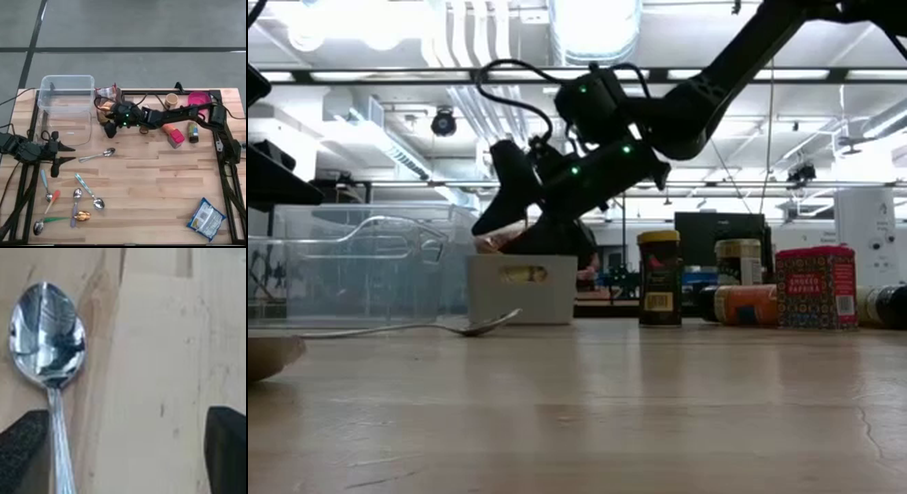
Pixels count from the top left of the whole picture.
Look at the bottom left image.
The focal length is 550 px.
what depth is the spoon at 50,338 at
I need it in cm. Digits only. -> 27.0
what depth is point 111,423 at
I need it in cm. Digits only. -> 25.7
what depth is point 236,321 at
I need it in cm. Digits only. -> 31.5
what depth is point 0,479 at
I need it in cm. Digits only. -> 7.5
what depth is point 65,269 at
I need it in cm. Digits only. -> 33.8
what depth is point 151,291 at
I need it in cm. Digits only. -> 32.9
